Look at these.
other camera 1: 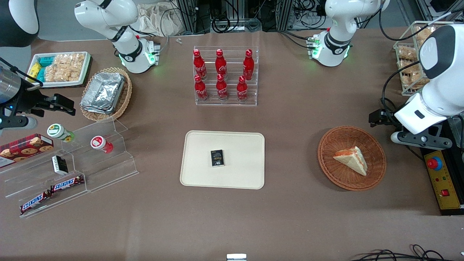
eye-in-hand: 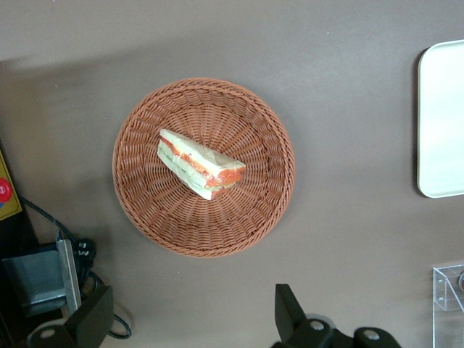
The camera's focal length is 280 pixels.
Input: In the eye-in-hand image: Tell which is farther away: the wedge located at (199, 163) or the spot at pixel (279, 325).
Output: wedge located at (199, 163)
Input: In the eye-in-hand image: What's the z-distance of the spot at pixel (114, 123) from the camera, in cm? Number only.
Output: 48.3
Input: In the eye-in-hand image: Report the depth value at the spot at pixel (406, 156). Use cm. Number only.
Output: 50.2
